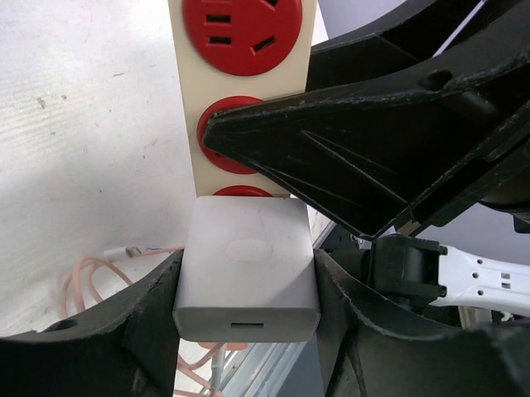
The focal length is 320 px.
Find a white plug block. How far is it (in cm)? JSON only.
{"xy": [247, 289], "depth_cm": 11.6}
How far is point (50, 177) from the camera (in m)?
0.21
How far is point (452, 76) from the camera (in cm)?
9.4
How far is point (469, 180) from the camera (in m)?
0.12
